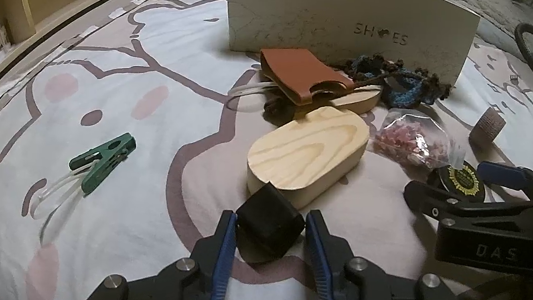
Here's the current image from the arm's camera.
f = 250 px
* **the wooden oval block at (312, 151) width estimate:** 1.8 in
* **the small black block at (270, 220) camera range:** 4.3 in
* **3D dist the small black block at (270, 220) to the green clip at (114, 151):** 4.3 in
* **the small black block at (270, 220) aperture needed:** 1.2 in
* **the wooden oval block at (312, 151) depth (from camera):** 5.4 in
* **Euclidean the wooden oval block at (312, 151)–the bedspread at (154, 75):** 7.2 in
